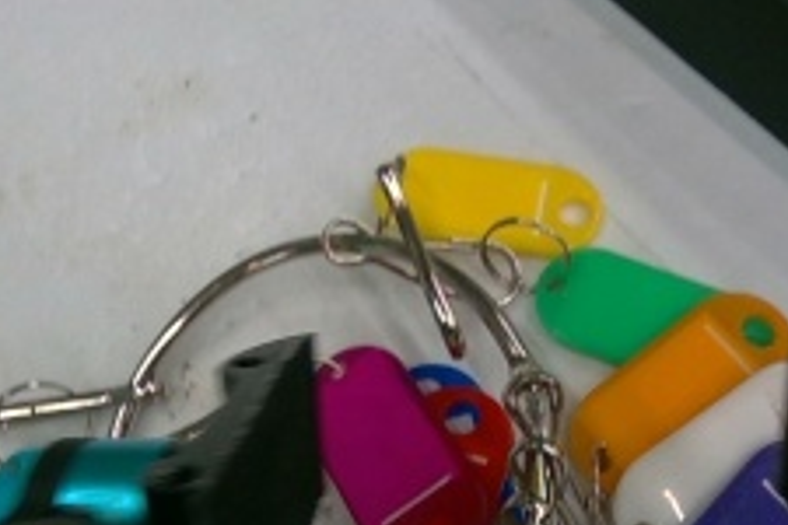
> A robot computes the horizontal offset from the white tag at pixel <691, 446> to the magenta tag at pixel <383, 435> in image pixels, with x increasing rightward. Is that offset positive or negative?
negative
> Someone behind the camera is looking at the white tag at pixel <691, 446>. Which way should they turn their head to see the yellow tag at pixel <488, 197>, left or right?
left
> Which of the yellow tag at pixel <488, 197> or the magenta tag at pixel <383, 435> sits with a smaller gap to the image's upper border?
the yellow tag
